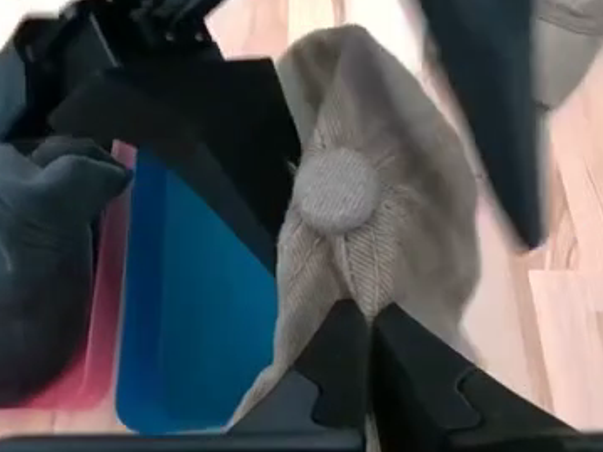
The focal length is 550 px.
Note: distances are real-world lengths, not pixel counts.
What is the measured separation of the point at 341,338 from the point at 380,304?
0.80 inches

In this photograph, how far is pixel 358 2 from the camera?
538 millimetres

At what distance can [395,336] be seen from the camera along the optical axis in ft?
0.279

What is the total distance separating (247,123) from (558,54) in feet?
1.427

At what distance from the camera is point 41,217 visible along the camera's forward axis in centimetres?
29.0

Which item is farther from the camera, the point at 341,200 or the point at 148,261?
the point at 148,261

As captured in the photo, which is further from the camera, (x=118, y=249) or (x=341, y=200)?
(x=118, y=249)

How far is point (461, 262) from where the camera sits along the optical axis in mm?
121

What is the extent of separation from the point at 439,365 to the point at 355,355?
0.012 metres

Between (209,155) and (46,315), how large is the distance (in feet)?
0.834

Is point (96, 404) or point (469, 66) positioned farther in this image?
point (96, 404)

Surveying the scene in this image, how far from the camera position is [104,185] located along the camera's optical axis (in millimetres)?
317

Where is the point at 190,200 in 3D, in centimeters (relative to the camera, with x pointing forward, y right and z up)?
(43.9, -8.8, 2.0)

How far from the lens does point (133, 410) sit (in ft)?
1.052

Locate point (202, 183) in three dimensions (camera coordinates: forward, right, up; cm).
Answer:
(13.6, -2.4, 1.0)

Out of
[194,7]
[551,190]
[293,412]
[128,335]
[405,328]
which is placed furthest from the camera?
[551,190]

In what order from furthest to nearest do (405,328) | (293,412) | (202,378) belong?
(202,378) > (405,328) > (293,412)

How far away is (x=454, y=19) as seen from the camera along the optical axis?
0.305 ft

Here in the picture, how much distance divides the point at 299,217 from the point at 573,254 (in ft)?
1.254

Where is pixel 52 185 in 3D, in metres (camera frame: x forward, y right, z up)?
(0.290, -0.131, 0.021)

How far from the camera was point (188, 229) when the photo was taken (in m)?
0.428

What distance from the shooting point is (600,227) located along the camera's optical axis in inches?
17.26

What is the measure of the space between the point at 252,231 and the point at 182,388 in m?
0.276
